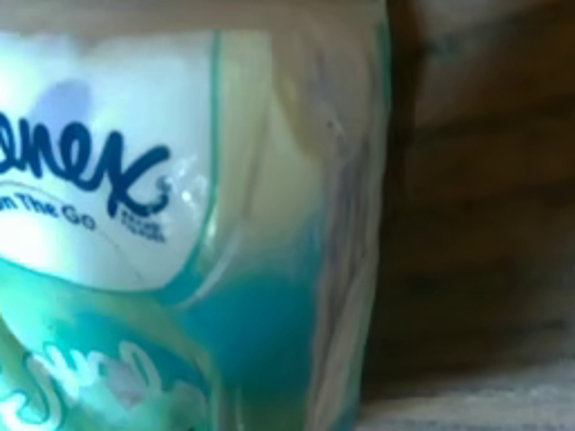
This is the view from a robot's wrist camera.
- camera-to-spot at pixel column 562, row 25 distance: 71 millimeters
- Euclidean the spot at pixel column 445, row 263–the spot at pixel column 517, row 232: 9 millimeters
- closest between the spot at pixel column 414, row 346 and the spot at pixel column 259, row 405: the spot at pixel column 259, row 405
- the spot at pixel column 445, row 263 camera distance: 86 millimeters
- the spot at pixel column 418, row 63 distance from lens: 77 millimeters
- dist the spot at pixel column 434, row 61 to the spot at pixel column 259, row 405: 40 millimeters
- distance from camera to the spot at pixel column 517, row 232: 82 millimeters
